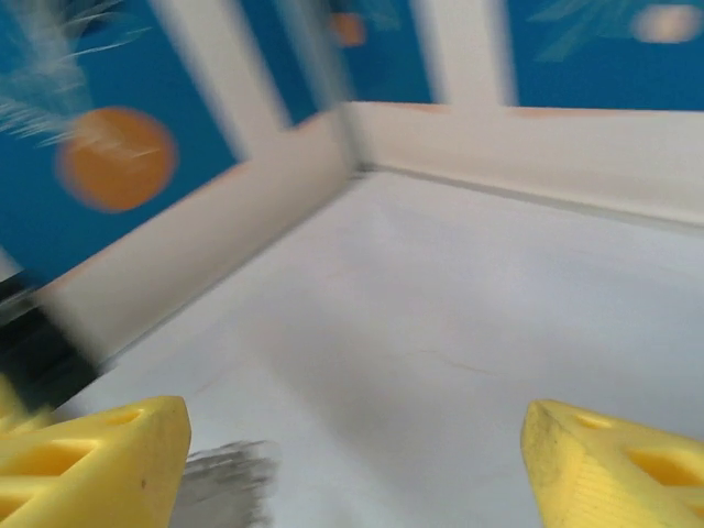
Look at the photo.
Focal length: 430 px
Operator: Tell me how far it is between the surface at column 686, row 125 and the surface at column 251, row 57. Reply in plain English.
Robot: It comes to 65.9 centimetres.
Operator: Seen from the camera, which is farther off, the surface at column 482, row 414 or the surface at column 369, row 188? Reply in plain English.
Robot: That would be the surface at column 369, row 188.
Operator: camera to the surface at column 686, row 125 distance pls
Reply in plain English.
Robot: It's 46.1 centimetres away.
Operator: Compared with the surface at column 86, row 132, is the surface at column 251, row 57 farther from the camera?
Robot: yes
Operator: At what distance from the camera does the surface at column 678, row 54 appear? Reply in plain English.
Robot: 42.9 centimetres, roughly.
